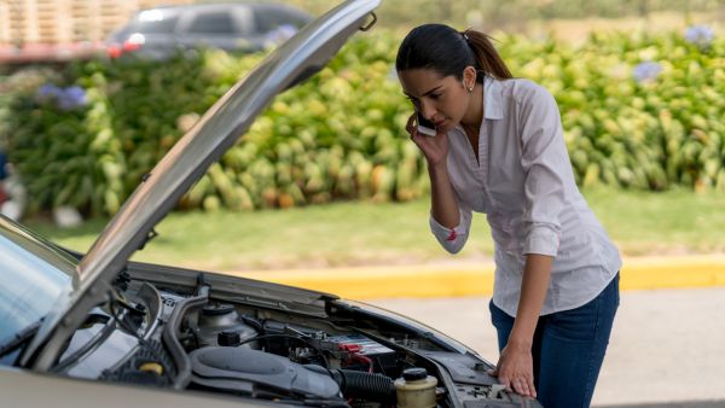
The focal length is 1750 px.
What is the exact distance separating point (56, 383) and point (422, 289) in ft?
24.3

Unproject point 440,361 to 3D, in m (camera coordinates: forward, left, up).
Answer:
(4.87, -0.22, -0.44)

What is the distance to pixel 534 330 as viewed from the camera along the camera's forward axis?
4.73 m

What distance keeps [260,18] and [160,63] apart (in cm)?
1037

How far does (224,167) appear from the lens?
13.8 metres

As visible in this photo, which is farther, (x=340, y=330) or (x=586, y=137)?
(x=586, y=137)

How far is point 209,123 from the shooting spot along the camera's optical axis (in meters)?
3.94

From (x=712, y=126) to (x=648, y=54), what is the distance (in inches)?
41.2

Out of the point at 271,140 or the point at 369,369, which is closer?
the point at 369,369

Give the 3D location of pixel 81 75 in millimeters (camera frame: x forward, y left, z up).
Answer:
(13997, 2242, 1027)

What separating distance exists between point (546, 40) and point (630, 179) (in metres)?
1.83

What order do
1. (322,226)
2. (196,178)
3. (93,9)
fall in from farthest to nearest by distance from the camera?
(93,9)
(322,226)
(196,178)

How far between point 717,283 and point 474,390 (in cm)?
691

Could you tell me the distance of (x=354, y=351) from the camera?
4.96 m

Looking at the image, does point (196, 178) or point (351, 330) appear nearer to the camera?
point (196, 178)

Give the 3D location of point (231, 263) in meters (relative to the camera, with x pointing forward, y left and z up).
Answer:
(11.54, 0.86, -0.39)

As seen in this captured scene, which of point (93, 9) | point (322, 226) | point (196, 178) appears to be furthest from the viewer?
point (93, 9)

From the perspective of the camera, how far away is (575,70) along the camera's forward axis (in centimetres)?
1454

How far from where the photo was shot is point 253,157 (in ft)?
44.9

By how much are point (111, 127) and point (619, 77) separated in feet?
13.9

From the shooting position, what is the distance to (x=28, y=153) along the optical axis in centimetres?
1360

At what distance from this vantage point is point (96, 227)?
13115 mm

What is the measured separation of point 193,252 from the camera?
11995 millimetres
